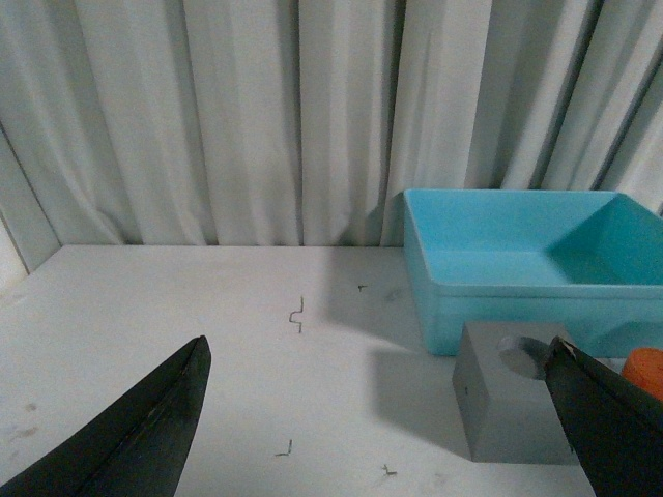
Roughly how far is point <343, 475> from point <630, 364> in the actual scene (millimetres)?
=> approx. 255 mm
Roughly how far is point <297, 264> from point <180, 225> in the actual scene (millimetres)?
=> approx. 191 mm
Roughly how far is point <424, 360> from point <253, 473> in the actual scene (millimetres)?
=> approx. 209 mm
Please determine whether point <630, 364> is closer to the camera than point <297, 264>. (yes/no)
=> yes
Which has the larger distance to the camera, point <424, 360> or point <253, 473>?
=> point <424, 360>
How far does the camera sit from point <343, 475> (millimetres)?
=> approx. 342 mm
From where the camera stands, is point <180, 225> or point <493, 459> closer?
=> point <493, 459>
